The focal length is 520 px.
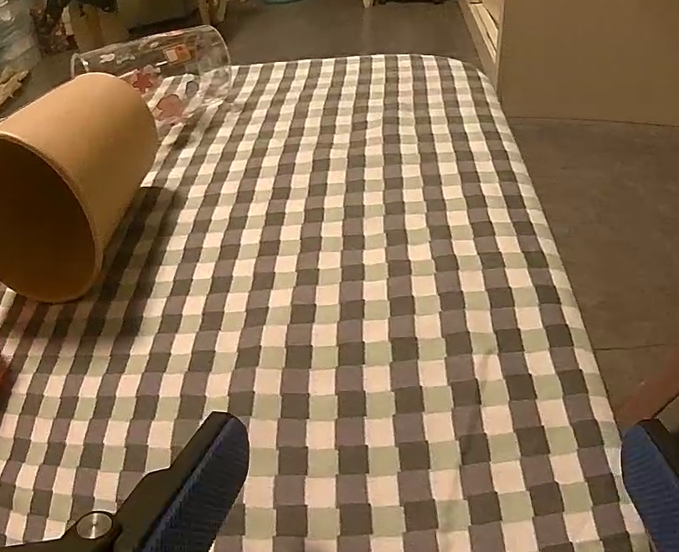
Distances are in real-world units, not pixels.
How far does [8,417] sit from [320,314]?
139mm

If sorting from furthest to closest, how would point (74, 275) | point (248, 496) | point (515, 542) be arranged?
point (74, 275) > point (248, 496) > point (515, 542)

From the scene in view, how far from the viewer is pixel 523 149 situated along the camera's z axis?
3.834 ft

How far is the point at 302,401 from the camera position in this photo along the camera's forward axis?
0.553 feet

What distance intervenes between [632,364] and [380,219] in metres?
0.70

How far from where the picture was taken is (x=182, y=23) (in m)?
2.18

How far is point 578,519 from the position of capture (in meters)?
0.13

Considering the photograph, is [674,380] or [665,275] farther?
[665,275]

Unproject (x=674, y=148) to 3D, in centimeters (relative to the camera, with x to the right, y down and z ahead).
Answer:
(87.6, -34.9, 113.4)

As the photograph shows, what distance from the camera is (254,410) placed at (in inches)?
6.61

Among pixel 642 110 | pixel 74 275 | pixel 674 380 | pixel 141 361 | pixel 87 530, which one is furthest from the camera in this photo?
pixel 642 110

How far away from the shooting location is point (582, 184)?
1061 mm

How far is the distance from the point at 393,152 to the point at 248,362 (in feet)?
0.47

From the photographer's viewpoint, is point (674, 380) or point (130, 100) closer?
point (130, 100)

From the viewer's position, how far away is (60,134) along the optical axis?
0.603 feet

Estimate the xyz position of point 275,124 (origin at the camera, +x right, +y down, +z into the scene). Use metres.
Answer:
(-0.041, -0.092, 0.308)

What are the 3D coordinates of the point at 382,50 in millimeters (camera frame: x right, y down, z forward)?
(126, -789, 1691)

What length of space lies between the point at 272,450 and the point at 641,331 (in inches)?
32.16

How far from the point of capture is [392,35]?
71.06 inches

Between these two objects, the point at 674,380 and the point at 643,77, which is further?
the point at 643,77

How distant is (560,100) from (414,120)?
1115mm

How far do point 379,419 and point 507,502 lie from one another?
4.9cm

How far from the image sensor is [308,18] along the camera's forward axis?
2050mm
